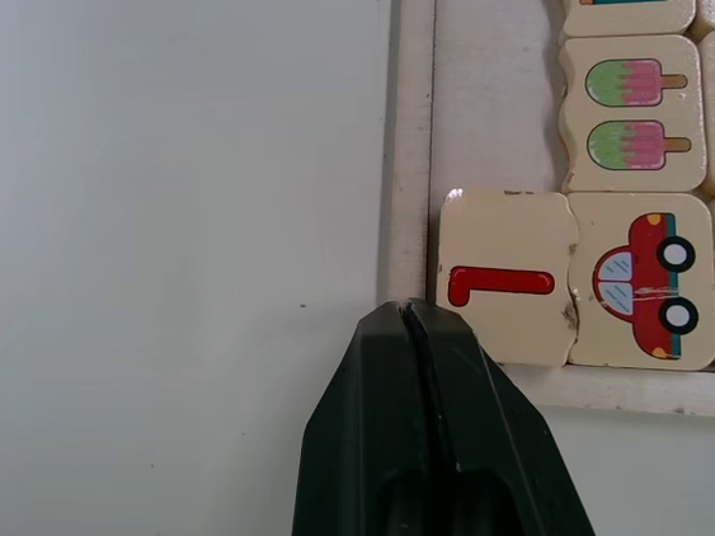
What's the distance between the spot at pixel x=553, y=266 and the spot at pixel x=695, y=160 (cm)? Around 3.7 centimetres
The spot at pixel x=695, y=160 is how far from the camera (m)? Around 0.101 metres
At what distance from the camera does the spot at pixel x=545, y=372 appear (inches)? Around 3.9 inches
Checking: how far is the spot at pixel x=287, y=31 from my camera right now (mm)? Around 124 millimetres
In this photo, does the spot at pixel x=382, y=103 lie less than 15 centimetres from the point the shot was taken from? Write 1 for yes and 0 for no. 1
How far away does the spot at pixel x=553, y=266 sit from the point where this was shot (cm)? Around 10.1 centimetres
